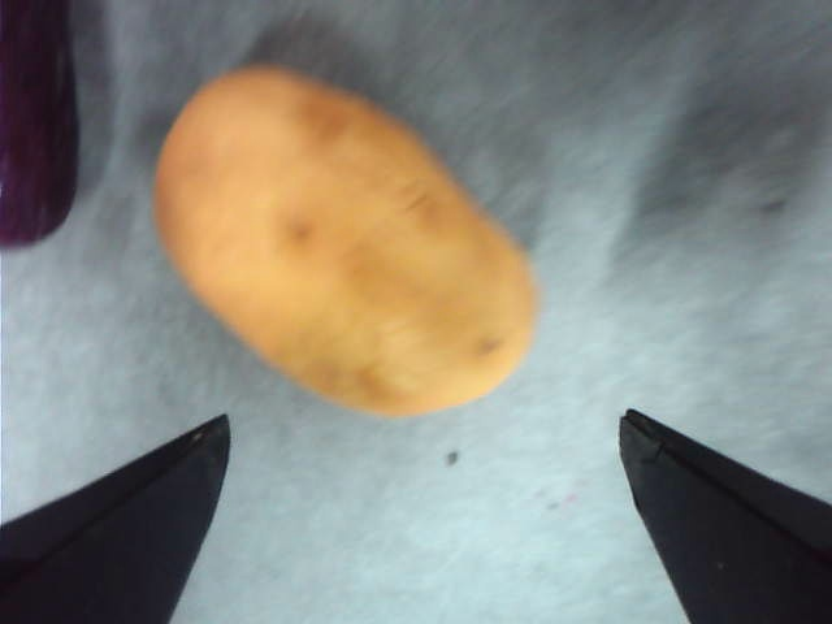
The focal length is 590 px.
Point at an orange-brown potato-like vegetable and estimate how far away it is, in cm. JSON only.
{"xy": [345, 239], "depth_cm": 12.2}
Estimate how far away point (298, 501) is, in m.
0.20
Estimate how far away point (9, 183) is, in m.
0.14
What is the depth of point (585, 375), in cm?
19.1
